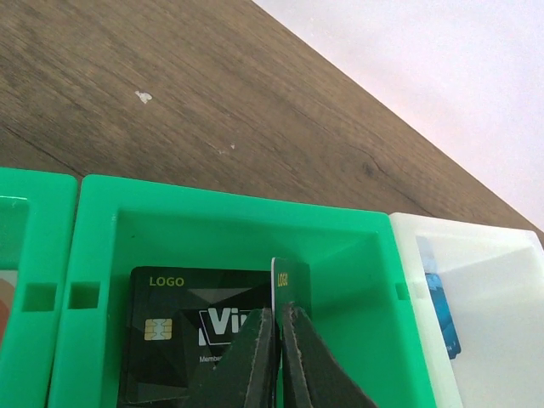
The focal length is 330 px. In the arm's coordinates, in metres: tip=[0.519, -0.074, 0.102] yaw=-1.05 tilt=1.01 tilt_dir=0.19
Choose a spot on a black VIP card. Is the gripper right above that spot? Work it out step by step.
Black VIP card: pixel (188, 314)
Going straight down, the gripper lands at: (210, 347)
Offset right in the picture ≈ -0.012 m
Offset up in the picture ≈ 0.014 m
Picture right, in the arm's axes = (cos(yaw), sin(yaw)) = (cos(-1.05), sin(-1.05)) = (0.498, -0.867)
Picture up, in the arm's axes = (-sin(yaw), cos(yaw)) = (0.867, 0.498)
Move = offset right × picture right + offset up × picture up = -0.012 × (0.498, -0.867) + 0.014 × (0.867, 0.498) = (0.006, 0.017) m
New position = tip + move = (0.519, -0.074) + (0.006, 0.017) = (0.525, -0.057) m
Length of the move = √(0.006² + 0.017²) = 0.018 m
Lined up (within 0.02 m)? 0.018 < 0.02, so yes
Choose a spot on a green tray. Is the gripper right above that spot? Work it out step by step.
Green tray: pixel (133, 223)
Going straight down, the gripper lands at: (210, 347)
Offset right in the picture ≈ -0.043 m
Offset up in the picture ≈ 0.032 m
Picture right, in the arm's axes = (cos(yaw), sin(yaw)) = (cos(-1.05), sin(-1.05)) = (0.498, -0.867)
Picture up, in the arm's axes = (-sin(yaw), cos(yaw)) = (0.867, 0.498)
Move = offset right × picture right + offset up × picture up = -0.043 × (0.498, -0.867) + 0.032 × (0.867, 0.498) = (0.006, 0.053) m
New position = tip + move = (0.519, -0.074) + (0.006, 0.053) = (0.525, -0.021) m
Length of the move = √(0.006² + 0.053²) = 0.053 m
Lined up (within 0.02 m)? 0.053 ≥ 0.02, so no
